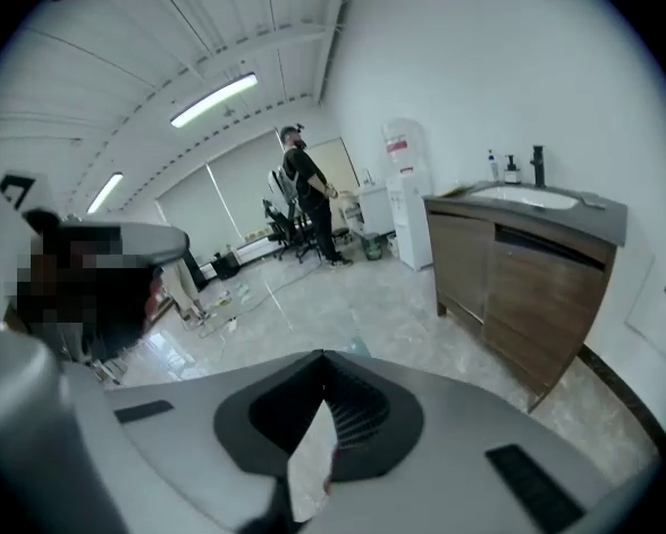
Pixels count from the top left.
Tell me which of pixel <373, 272> and pixel <313, 238> sits nearer to the lens. Answer in a sentence. Answer: Between pixel <373, 272> and pixel <313, 238>, the one that comes first in depth is pixel <373, 272>.
Range to pixel <242, 324> (cm)? Answer in a sentence. Answer: The depth of pixel <242, 324> is 169 cm.
So how far is pixel <272, 334> from pixel <313, 238> (cm)? Answer in a sentence. Answer: Between pixel <272, 334> and pixel <313, 238>, the distance is 194 cm.
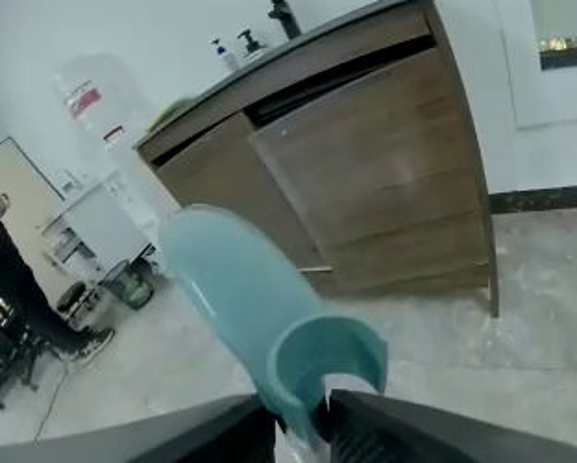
Tell me which of pixel <317, 197> and pixel <352, 115> sits nearer to the lens. Answer in a sentence. Answer: Between pixel <317, 197> and pixel <352, 115>, the one that comes first in depth is pixel <352, 115>.
Range to pixel <150, 352> (cm)? Answer in a sentence. Answer: The depth of pixel <150, 352> is 125 cm.
So how far is pixel <352, 115> from pixel <169, 325> (cm)? Answer in a sentence. Answer: Between pixel <352, 115> and pixel <169, 325>, the distance is 137 cm.
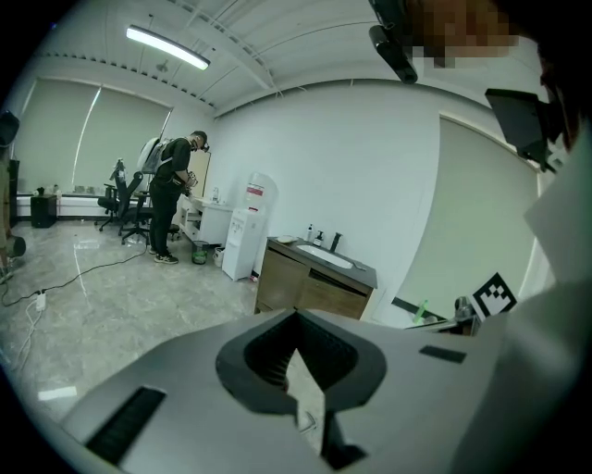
Tell me which of pixel <261, 141> and pixel <201, 159> sits nearer to the lens. Answer in a sentence. Answer: Between pixel <261, 141> and pixel <201, 159>, the one that comes first in depth is pixel <261, 141>.
Range to pixel <389, 317> (cm)? Answer in a sentence. Answer: The depth of pixel <389, 317> is 101 cm.
So how far is pixel <389, 317> from pixel <201, 159> (cm)? Answer in a sentence. Answer: Between pixel <389, 317> and pixel <201, 159>, the distance is 406 cm.
